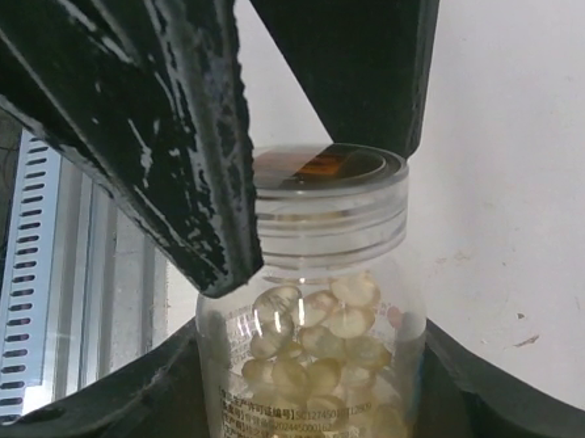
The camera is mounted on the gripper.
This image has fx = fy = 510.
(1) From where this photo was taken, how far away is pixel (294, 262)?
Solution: 9.2 cm.
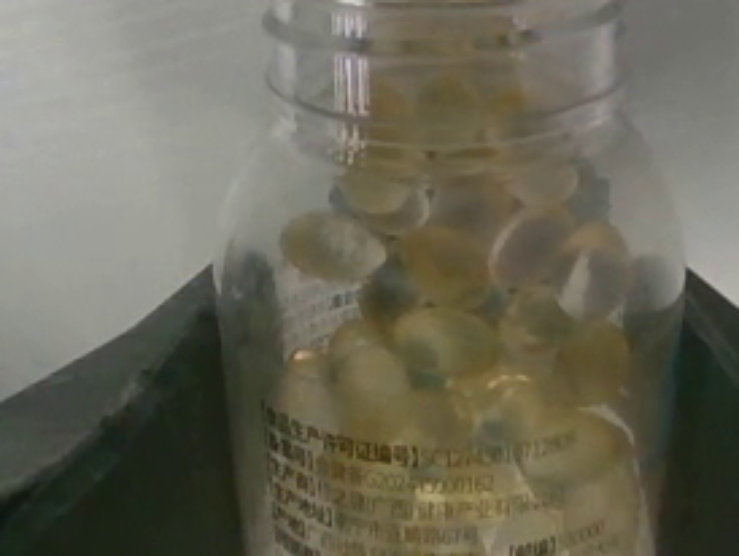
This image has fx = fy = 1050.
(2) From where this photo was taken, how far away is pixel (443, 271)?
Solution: 9.8 cm.
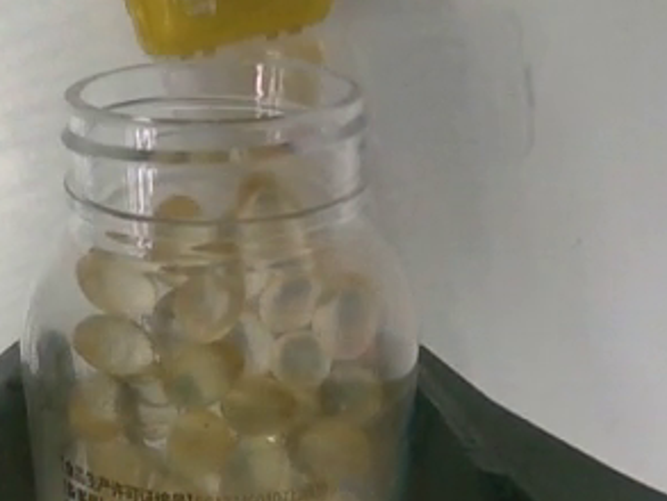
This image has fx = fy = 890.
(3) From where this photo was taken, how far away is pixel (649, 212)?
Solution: 22.7 cm.
